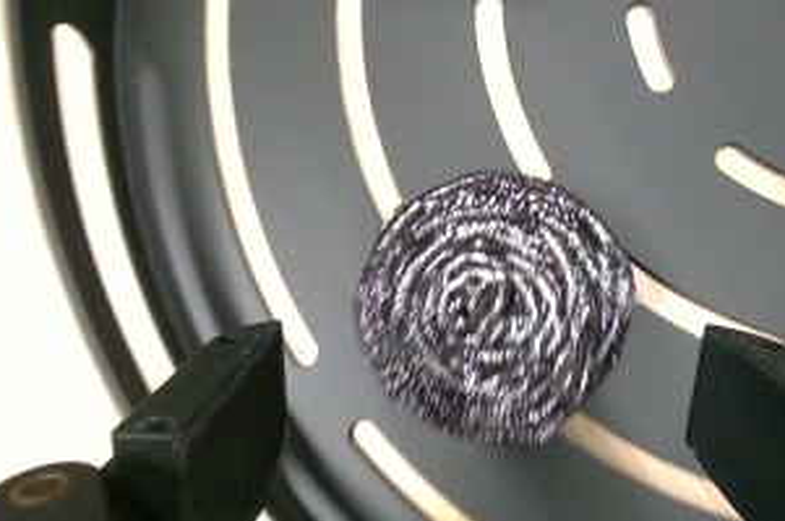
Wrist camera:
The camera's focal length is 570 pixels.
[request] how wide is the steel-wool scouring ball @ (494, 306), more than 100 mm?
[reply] No
